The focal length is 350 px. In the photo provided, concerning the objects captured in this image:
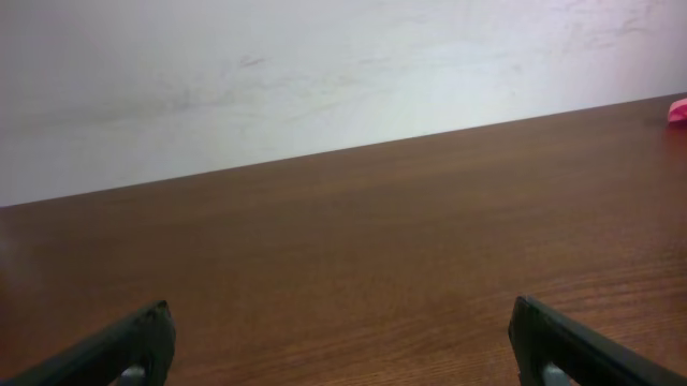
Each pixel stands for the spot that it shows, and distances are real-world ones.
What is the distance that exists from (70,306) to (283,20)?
0.45 meters

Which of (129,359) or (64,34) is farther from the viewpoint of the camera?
(64,34)

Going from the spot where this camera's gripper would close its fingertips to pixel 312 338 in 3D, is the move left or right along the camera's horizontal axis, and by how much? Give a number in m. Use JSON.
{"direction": "left", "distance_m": 0.026}

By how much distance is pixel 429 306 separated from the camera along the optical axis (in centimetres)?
30.7

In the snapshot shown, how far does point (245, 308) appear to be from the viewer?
1.080 feet

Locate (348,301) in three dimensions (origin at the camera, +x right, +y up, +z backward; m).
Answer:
(0.003, -0.100, -0.322)

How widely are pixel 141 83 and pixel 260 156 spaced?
0.21 meters

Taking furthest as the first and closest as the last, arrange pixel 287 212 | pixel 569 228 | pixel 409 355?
pixel 287 212 > pixel 569 228 > pixel 409 355

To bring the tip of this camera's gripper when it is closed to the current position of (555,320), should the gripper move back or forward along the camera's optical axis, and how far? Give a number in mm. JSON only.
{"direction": "back", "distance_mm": 18}

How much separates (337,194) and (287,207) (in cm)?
7.3

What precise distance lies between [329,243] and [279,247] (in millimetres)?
58

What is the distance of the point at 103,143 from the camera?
0.56 metres

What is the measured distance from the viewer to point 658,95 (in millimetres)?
678

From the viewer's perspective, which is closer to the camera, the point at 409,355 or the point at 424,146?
the point at 409,355

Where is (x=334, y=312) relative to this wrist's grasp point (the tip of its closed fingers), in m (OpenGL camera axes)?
(-0.009, -0.073, -0.218)

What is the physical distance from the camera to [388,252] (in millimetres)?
375

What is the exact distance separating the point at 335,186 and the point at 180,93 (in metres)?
0.29

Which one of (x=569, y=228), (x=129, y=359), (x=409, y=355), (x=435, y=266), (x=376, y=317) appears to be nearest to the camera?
(x=129, y=359)

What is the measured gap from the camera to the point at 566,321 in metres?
0.08

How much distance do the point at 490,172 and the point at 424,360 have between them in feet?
1.06

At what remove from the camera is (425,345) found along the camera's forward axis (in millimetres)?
273

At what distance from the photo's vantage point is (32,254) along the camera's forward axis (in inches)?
17.69

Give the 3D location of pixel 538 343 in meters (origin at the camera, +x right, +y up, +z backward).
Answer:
(0.046, -0.036, -0.082)

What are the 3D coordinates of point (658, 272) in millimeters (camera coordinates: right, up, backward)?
(281, -71, -309)

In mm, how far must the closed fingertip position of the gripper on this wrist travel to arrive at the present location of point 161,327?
47

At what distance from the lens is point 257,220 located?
460mm

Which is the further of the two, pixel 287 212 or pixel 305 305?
pixel 287 212
